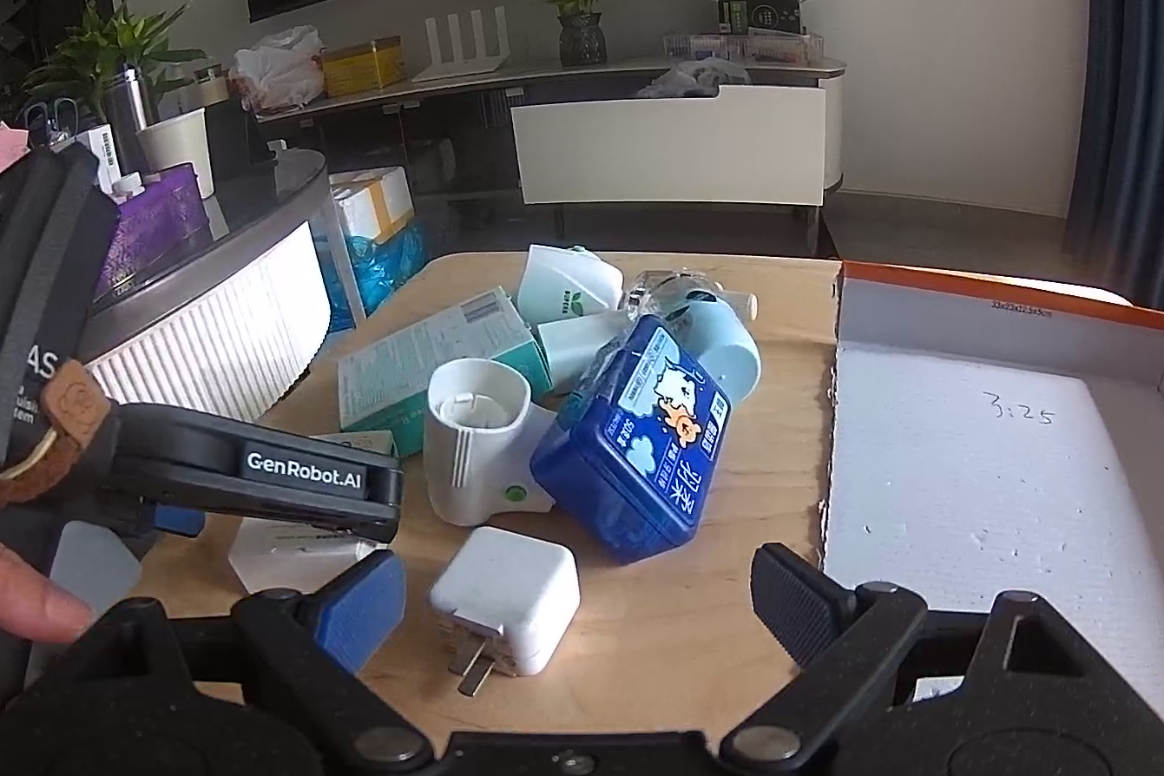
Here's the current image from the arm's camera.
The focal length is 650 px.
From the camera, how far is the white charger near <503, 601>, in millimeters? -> 190 millimeters
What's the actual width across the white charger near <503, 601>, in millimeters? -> 47 millimeters
